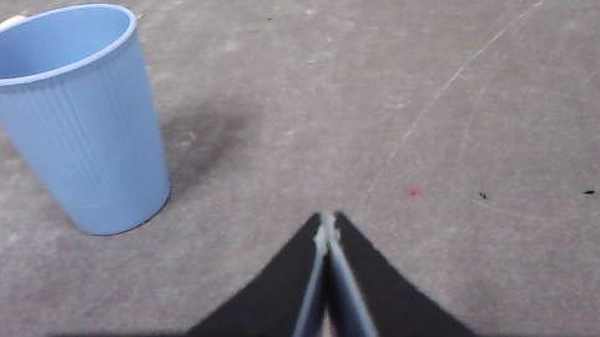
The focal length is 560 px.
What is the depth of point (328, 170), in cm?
33.2
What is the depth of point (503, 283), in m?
0.25
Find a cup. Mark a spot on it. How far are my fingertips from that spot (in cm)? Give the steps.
Where the fingertips would meet: pixel (327, 226), depth ≈ 13.4 cm
Cup: pixel (61, 79), depth ≈ 25.0 cm
Ahead = object depth − fingertip depth = 25.0 − 13.4 = 11.6 cm
Right of the fingertips ≈ -11.8 cm
Down from the fingertips ≈ -4.3 cm
Distance = √(ahead² + right² + down²) = √(11.6² + (-11.8)² + (-4.3)²) = 17.1 cm
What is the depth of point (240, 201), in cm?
32.0
